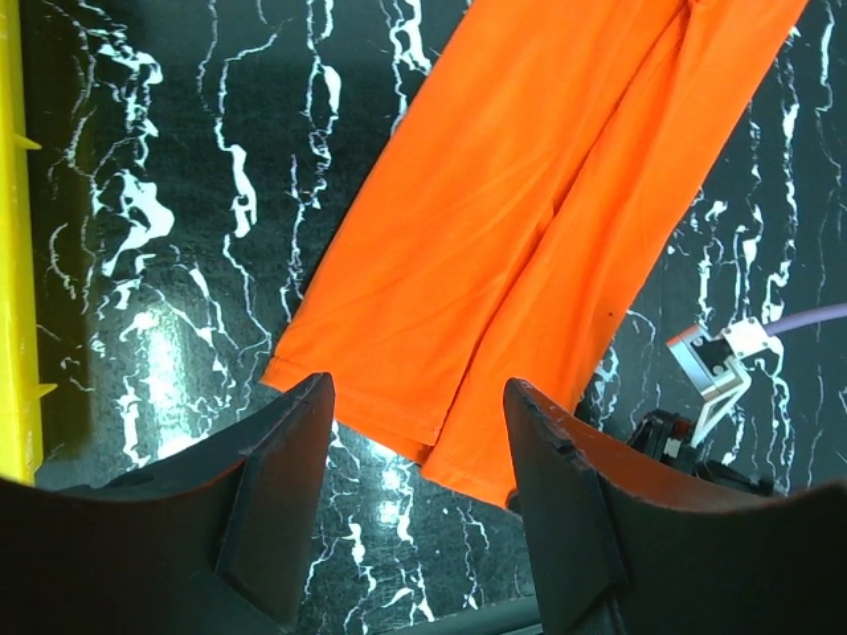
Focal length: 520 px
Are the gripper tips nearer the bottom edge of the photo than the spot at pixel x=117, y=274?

Yes.

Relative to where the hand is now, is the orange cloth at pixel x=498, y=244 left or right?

right

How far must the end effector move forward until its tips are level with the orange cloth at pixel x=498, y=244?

About 18.0 centimetres.

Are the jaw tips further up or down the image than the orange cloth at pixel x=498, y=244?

Down.

